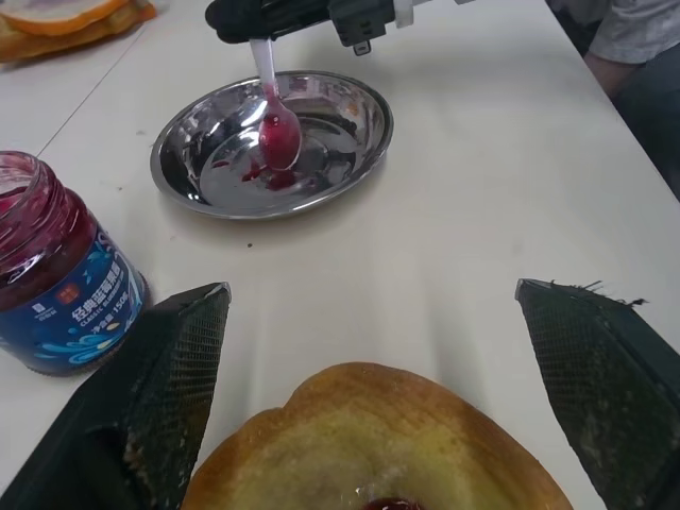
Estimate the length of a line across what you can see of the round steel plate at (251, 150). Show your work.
Real span ~ 13.6 cm
Edge pixels: (151, 171), (392, 122)
Span in pixels = sqrt((392 - 151)**2 + (171 - 122)**2) = 246 px
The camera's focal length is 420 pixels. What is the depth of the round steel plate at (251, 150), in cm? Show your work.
Distance from the camera = focal length * real span / span in pixels = 420 * 13.6 / 246 = 23.2 cm
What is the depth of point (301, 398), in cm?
13.9
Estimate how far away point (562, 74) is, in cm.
31.0
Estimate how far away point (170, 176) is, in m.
0.229
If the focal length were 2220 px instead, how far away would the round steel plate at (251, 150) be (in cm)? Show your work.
Distance from the camera = focal length * real span / span in pixels = 2220 * 13.6 / 246 = 122.7 cm
